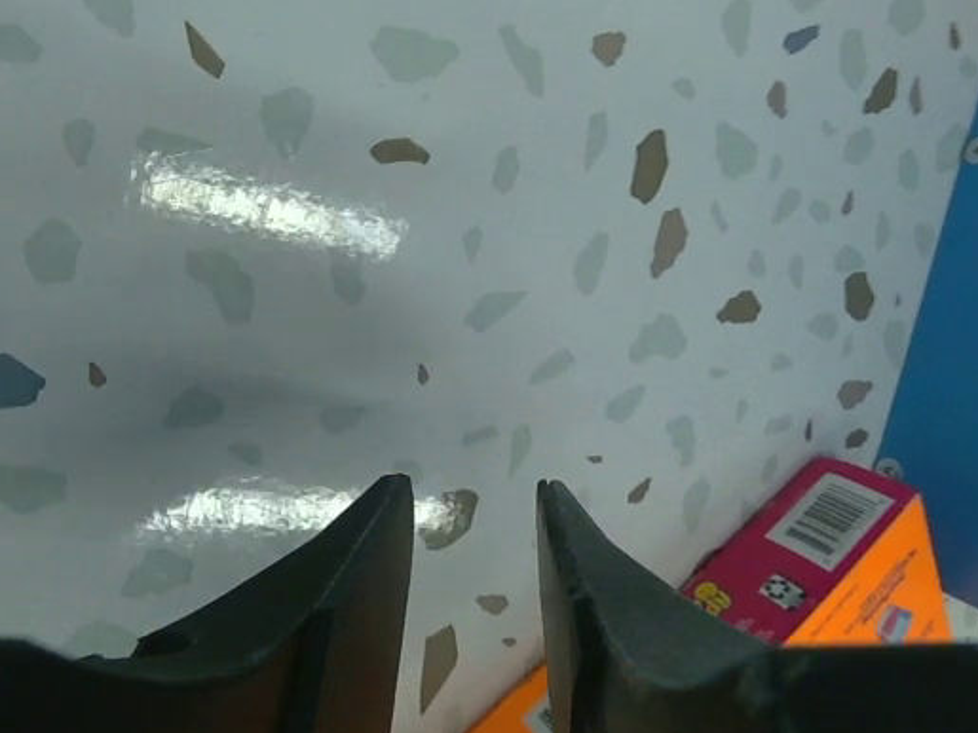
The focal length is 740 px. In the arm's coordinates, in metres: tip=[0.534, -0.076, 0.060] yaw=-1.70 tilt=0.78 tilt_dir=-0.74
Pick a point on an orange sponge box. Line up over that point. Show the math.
Orange sponge box: at (832, 566)
Spot straight below the gripper: (392, 431)
Error right in the image ~ 0.133 m
Error up in the image ~ -0.056 m
Image right, in the arm's axes = (cos(yaw), sin(yaw)) = (cos(-1.70), sin(-1.70)) = (-0.129, -0.992)
Image up, in the arm's axes = (-sin(yaw), cos(yaw)) = (0.992, -0.129)
Move = error right * image right + error up * image up = 0.133 * (-0.129, -0.992) + (-0.056) * (0.992, -0.129) = (-0.073, -0.125) m
Goal = tip + move = (0.534, -0.076) + (-0.073, -0.125) = (0.461, -0.201) m
Length of the move = sqrt((-0.073)**2 + (-0.125)**2) = 0.145 m
Lined up to begin with (within 0.02 m)? 0.145 >= 0.02, so no
